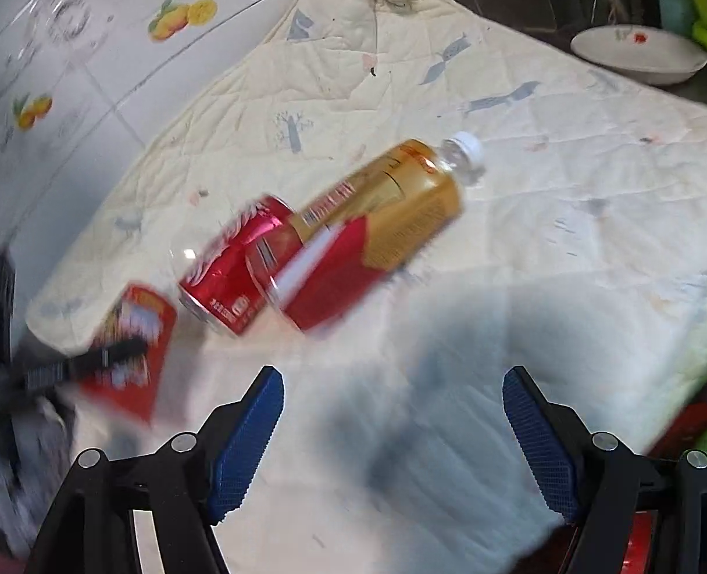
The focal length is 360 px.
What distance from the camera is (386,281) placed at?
0.249 metres

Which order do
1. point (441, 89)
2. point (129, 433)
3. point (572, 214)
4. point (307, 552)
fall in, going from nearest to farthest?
1. point (307, 552)
2. point (572, 214)
3. point (129, 433)
4. point (441, 89)

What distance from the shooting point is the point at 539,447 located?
7.8 cm

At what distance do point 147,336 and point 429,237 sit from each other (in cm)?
22.3

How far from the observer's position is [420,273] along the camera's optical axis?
0.239 metres

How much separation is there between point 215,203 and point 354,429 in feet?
1.101

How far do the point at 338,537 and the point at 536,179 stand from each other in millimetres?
274

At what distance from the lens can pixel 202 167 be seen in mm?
426

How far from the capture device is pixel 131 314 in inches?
9.27

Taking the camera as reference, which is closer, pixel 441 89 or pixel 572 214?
pixel 572 214

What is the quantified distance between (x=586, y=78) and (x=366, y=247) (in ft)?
0.985

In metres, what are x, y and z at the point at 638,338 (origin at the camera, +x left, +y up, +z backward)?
(-0.147, -0.028, -0.142)

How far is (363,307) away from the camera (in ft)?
0.806

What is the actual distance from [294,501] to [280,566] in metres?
0.044

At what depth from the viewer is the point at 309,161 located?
1.312ft

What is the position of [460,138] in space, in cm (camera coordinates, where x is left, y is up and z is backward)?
(-7.6, 10.7, -23.4)

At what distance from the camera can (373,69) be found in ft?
1.256

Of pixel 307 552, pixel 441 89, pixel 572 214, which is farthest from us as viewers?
pixel 441 89

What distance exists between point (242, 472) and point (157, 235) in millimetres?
442

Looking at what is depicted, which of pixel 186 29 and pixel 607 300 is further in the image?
pixel 186 29

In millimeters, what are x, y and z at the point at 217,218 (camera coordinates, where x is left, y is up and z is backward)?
(167, 82, -410)

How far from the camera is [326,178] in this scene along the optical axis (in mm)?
381

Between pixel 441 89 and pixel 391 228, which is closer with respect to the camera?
pixel 391 228
